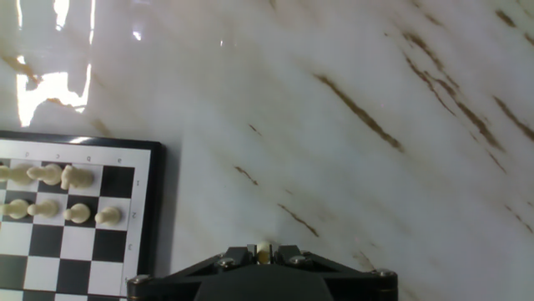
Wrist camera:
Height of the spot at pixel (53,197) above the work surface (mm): 16
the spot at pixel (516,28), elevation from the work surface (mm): 0
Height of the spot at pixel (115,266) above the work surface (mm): 16
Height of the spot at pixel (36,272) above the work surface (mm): 15
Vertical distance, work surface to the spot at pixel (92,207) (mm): 16
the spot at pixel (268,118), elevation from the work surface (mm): 0
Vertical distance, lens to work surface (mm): 290
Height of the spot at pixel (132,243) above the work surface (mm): 16
